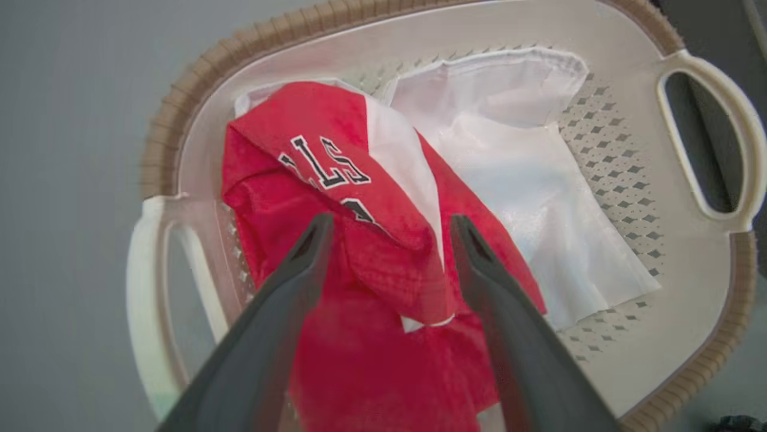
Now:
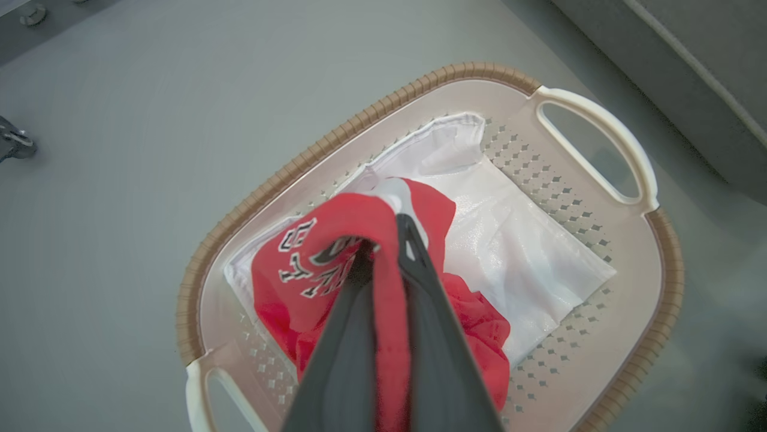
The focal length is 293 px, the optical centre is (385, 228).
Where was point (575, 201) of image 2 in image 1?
[644, 201]
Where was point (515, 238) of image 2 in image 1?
[557, 220]
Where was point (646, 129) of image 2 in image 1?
hidden
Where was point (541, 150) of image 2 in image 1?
[636, 130]
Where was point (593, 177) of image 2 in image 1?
[685, 177]
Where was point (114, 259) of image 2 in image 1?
[81, 75]
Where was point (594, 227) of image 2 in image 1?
[652, 234]
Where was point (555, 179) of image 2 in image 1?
[633, 169]
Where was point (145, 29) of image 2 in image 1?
out of view
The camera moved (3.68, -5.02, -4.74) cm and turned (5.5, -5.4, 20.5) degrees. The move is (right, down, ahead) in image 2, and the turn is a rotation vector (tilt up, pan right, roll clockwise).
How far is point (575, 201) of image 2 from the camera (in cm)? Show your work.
Same point in image 1: (644, 201)
Lens distortion: too large to triangulate
Depth by eye ≈ 24.4 cm
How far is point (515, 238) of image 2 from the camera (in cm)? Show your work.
Same point in image 1: (557, 220)
Lens distortion: small
Without the rotation = (557, 220) rotated by (-5.5, 5.4, -20.5) degrees = (584, 180)
Parallax in x = 584 − 515 = 69 px
Pixels from centre = 584 − 385 = 199 px
Depth = (focal length × move right − pixels from centre × move ahead) ÷ parallax = (293 × 3.68 − 199 × (-4.74)) ÷ 69 = (1078.24 − (-943.26)) ÷ 69 = 2021.5 ÷ 69 = 29.3 cm
